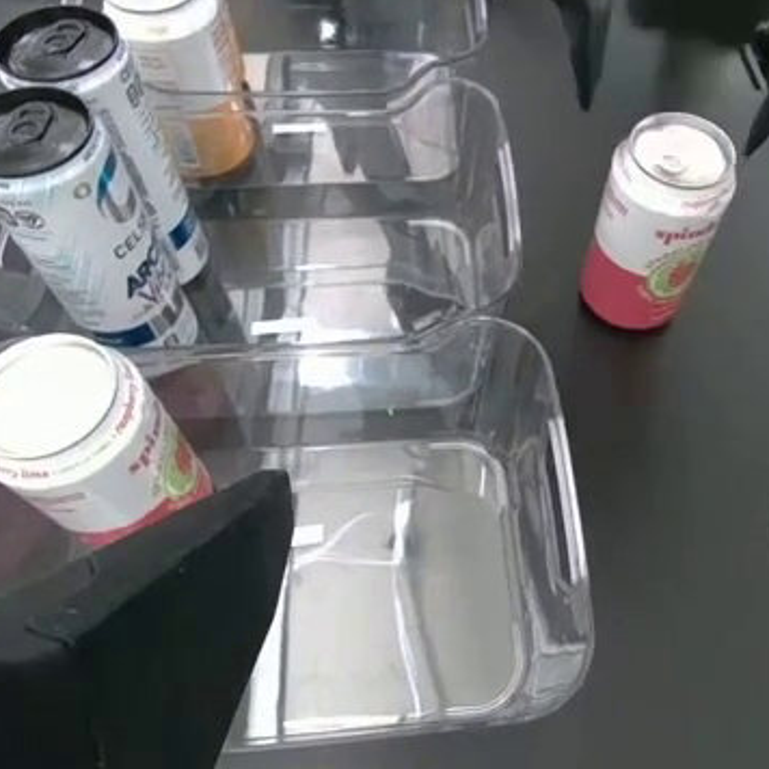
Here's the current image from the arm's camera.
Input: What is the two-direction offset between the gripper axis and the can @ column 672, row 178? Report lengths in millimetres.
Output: 85 mm right, 35 mm up
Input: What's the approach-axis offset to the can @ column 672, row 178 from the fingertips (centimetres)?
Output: 26.3 cm
